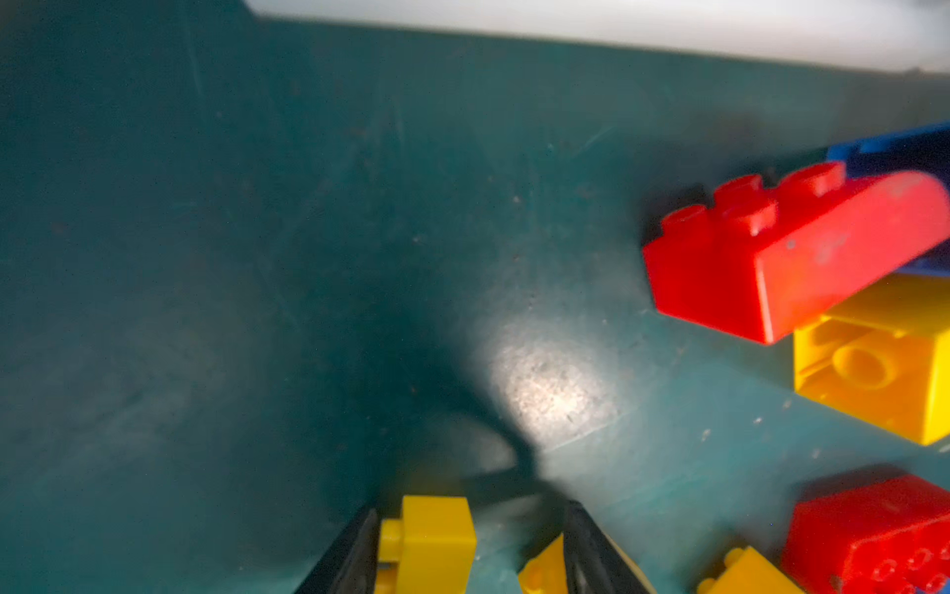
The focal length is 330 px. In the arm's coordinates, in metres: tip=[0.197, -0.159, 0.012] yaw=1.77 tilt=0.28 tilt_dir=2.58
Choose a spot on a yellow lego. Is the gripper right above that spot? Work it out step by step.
Yellow lego: at (438, 539)
Where the gripper would land: (467, 507)
Gap right in the picture ≈ -0.010 m
Gap up in the picture ≈ 0.003 m
Picture right, in the arm's axes = (cos(yaw), sin(yaw)) = (cos(1.77), sin(1.77)) = (-0.198, 0.980)
Picture up, in the arm's axes = (-sin(yaw), cos(yaw)) = (-0.980, -0.198)
Move = gap right × picture right + gap up × picture up = -0.010 × (-0.198, 0.980) + 0.003 × (-0.980, -0.198) = (-0.001, -0.010) m
Goal = tip + move = (0.197, -0.159) + (-0.001, -0.010) = (0.196, -0.169) m
Length of the move = √((-0.001)² + (-0.010)²) = 0.010 m
Lined up (within 0.02 m)? 0.010 < 0.02, so yes
